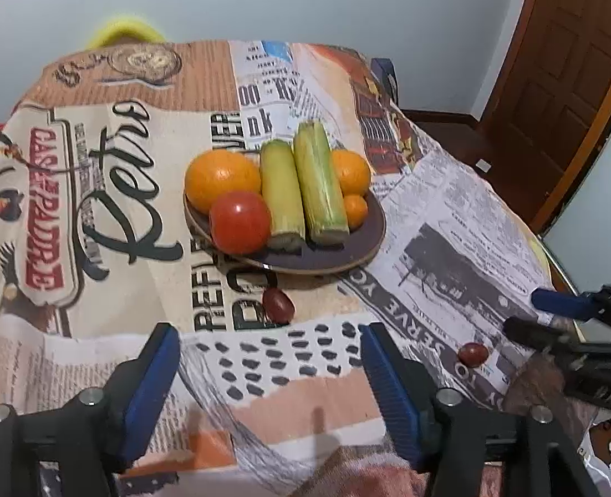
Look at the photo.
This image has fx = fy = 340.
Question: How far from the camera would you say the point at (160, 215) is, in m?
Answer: It's 0.293 m away.

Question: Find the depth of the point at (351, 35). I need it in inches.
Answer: The depth is 52.6 in.

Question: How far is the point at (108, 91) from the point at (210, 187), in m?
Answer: I'd say 0.294 m.

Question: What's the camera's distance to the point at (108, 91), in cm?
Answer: That's 38.9 cm.

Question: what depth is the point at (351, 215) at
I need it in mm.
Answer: Depth: 311 mm.

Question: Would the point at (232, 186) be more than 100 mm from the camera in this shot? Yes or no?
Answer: Yes.

